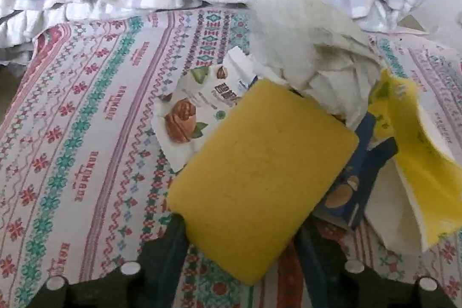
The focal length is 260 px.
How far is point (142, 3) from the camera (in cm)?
23.4
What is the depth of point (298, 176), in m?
0.110
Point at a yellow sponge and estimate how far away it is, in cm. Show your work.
Position in the image: (246, 193)
Edge pixels: (209, 137), (307, 216)
Size in pixels = √((307 - 209)² + (216 - 137)²) = 126 px
Physical size ≈ 5.6 cm
Distance = focal length · physical size / size in pixels = 260 · 5.6 / 126 = 11.6 cm
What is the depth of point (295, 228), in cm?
10.6
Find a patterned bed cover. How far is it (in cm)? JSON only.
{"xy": [77, 174], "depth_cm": 15.7}
